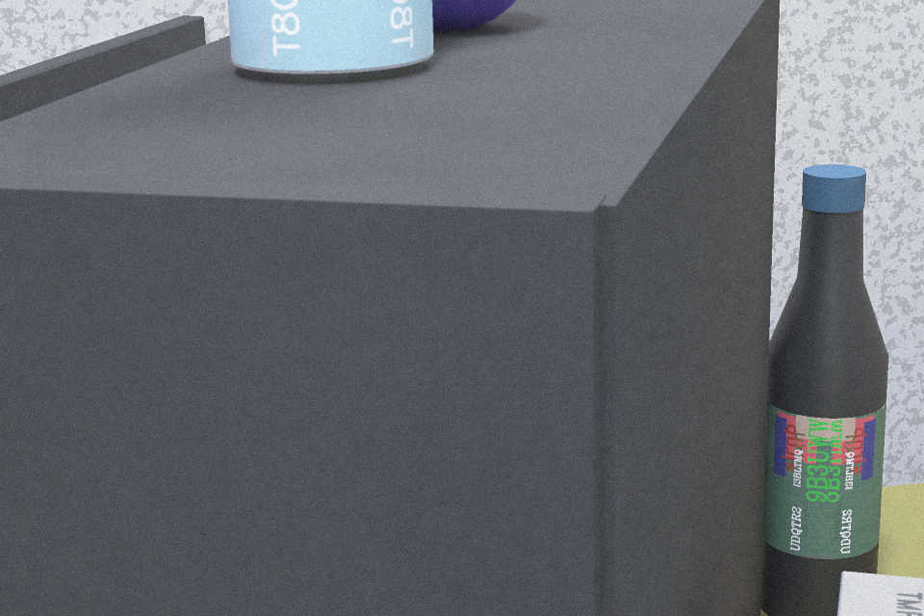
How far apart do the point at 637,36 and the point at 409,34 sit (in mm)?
112

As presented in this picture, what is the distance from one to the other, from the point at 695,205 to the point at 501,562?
15.8cm

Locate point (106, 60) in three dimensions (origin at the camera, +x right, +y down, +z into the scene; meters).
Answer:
(-0.155, -0.108, 0.734)

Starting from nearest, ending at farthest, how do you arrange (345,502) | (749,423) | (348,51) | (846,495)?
(345,502), (348,51), (749,423), (846,495)

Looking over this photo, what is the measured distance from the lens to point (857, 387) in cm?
81.2

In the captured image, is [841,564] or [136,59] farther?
[841,564]

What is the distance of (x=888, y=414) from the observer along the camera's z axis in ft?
4.145

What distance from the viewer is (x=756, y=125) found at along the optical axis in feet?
2.260

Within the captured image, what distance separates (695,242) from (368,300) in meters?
0.161

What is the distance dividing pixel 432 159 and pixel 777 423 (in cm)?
45.7

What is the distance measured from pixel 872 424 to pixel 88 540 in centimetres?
50.0

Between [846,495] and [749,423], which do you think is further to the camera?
[846,495]

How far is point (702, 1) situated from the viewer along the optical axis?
0.697 m

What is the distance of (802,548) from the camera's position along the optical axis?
840 mm

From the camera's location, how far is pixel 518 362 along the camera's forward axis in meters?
0.375

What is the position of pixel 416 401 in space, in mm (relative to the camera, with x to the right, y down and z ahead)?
(-10, 21, 384)

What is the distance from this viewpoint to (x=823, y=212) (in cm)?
80.2

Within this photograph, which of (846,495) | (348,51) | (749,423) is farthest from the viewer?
(846,495)

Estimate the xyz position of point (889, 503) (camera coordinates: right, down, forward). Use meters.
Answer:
(0.254, 0.116, 0.995)

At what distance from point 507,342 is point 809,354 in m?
0.466

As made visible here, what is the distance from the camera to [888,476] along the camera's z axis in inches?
50.36

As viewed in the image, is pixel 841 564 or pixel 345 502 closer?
pixel 345 502

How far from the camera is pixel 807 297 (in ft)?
2.676
